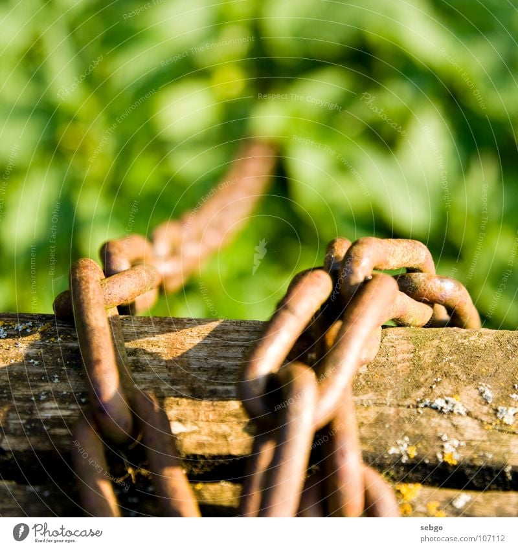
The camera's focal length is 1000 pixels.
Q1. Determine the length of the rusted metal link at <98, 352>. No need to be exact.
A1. Roughly 46 millimetres at its longest.

